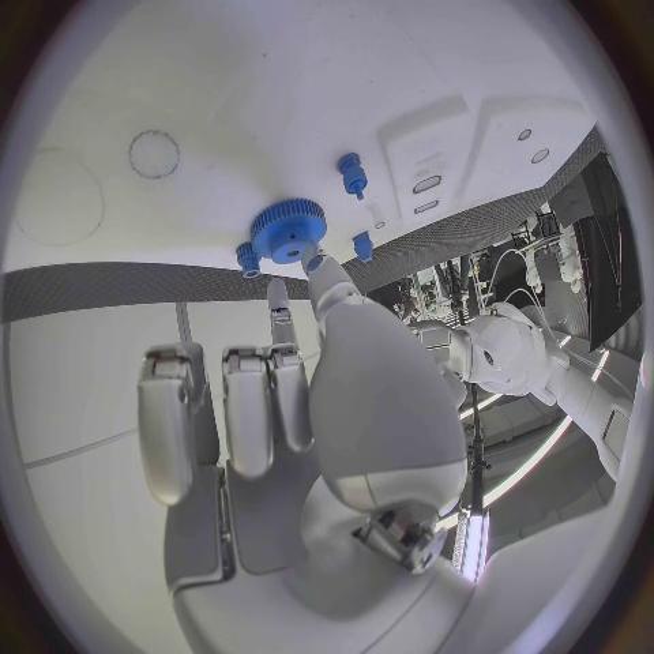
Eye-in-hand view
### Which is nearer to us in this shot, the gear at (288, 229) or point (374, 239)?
The gear at (288, 229)

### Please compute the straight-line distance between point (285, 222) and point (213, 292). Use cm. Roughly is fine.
About 19 centimetres

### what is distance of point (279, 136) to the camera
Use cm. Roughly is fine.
About 7 centimetres

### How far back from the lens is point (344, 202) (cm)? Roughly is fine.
About 13 centimetres

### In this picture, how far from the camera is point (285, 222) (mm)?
About 119 millimetres

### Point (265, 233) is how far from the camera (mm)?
About 122 millimetres

